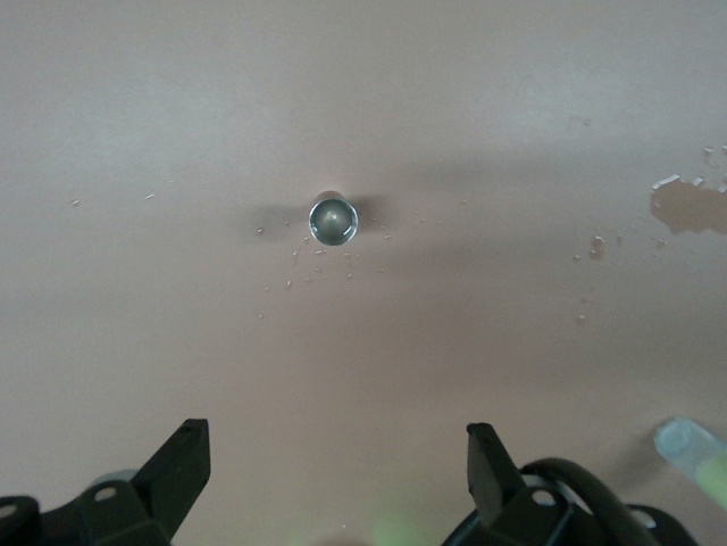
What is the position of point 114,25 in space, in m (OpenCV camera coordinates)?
(-0.271, -0.270, 0.467)

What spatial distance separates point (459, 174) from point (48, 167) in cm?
48.3

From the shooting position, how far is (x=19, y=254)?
20.63 inches

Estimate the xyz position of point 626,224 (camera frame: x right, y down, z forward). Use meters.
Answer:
(0.350, -0.072, 0.590)

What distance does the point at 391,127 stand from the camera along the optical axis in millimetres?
525

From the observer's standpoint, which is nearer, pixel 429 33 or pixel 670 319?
pixel 429 33

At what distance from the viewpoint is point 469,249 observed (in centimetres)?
57.8

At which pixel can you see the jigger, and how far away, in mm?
[333, 220], 439 mm

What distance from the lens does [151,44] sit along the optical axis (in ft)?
1.561

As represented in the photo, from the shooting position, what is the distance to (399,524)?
696 mm

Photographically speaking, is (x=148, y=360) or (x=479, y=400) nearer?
(x=148, y=360)

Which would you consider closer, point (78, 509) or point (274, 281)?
point (78, 509)

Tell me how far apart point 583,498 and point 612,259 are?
22.36 inches

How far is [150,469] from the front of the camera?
0.115 meters

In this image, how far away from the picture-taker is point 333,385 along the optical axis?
0.615 meters

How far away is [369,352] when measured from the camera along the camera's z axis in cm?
60.6

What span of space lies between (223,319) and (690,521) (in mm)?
849

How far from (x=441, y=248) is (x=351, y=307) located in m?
0.141
